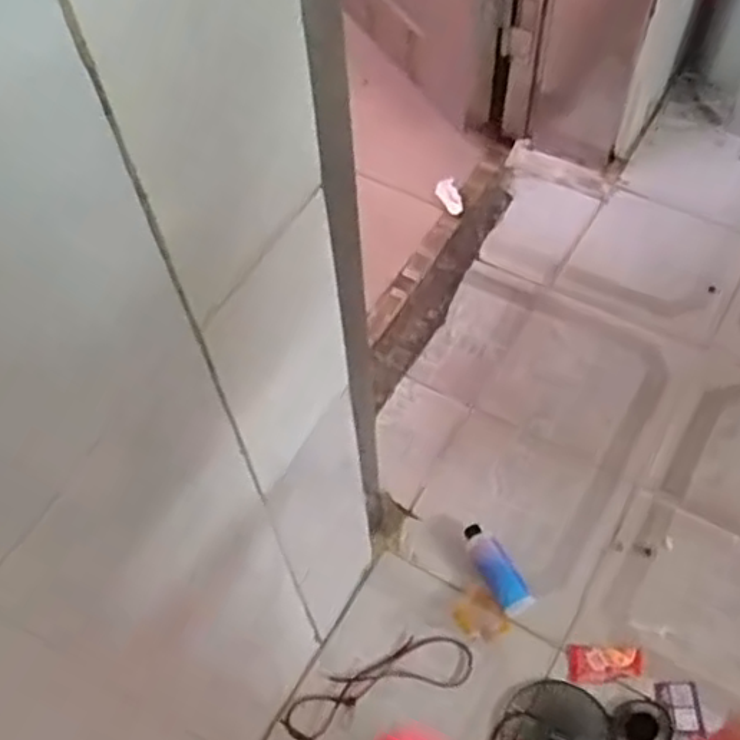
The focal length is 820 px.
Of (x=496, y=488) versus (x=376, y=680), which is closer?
(x=376, y=680)

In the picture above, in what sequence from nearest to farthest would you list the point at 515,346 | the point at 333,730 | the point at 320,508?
the point at 333,730 < the point at 320,508 < the point at 515,346

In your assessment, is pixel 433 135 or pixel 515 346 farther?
pixel 433 135

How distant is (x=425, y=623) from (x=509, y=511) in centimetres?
22.0

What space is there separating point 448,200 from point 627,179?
1.152 feet

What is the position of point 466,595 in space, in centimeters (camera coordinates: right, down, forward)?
(14.6, 34.1, 123.9)

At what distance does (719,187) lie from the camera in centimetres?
165.1

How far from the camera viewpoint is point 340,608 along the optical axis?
1.24 m

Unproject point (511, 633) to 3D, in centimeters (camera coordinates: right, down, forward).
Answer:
(20.6, 38.5, 119.8)

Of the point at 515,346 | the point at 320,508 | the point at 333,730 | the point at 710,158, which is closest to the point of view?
the point at 333,730

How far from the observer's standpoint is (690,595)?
4.057 ft

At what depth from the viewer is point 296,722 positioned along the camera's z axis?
1.15m

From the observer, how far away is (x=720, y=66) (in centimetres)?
163.3

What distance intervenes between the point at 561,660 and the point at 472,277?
68.0 centimetres

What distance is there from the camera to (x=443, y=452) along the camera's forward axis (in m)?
1.36

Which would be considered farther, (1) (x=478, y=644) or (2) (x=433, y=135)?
(2) (x=433, y=135)

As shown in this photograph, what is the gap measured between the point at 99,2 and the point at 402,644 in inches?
39.83

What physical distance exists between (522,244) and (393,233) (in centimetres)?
24.9

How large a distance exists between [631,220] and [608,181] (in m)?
0.09

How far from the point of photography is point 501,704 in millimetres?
1161

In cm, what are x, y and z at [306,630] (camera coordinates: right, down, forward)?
(-9.0, 36.7, 114.9)

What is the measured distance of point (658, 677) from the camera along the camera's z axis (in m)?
1.17

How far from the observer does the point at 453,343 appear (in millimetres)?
1496
